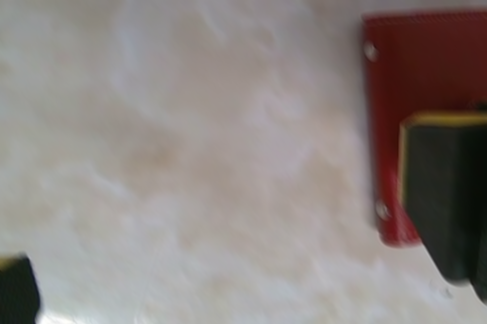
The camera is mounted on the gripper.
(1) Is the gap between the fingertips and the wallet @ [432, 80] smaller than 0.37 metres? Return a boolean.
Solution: True
